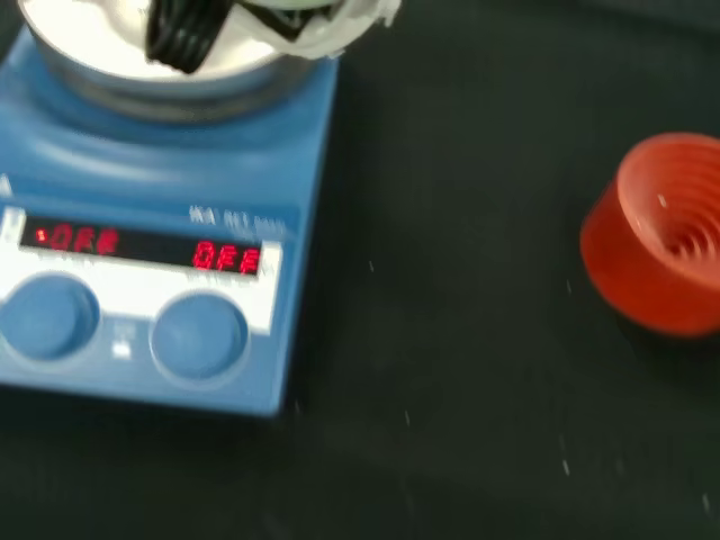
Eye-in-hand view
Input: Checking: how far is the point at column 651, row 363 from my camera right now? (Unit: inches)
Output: 13.7 inches
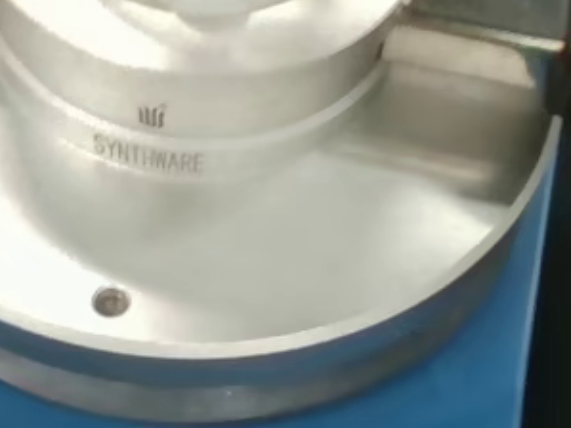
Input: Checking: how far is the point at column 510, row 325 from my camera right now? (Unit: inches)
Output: 9.4 inches
